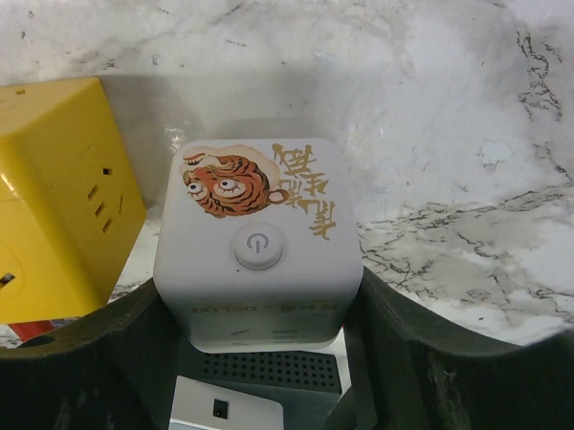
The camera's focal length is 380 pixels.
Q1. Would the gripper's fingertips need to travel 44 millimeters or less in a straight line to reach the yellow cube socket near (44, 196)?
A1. no

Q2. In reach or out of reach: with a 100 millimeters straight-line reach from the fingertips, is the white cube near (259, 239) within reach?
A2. yes

